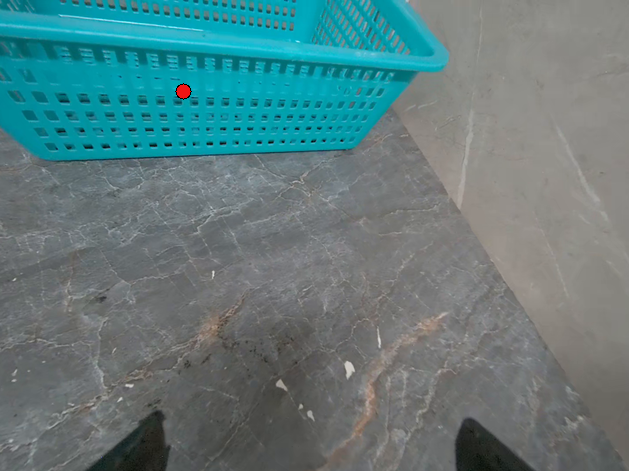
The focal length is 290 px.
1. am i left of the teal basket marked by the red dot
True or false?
false
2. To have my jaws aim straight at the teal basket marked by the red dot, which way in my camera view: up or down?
up
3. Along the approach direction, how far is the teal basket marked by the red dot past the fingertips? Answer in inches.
6.2 in
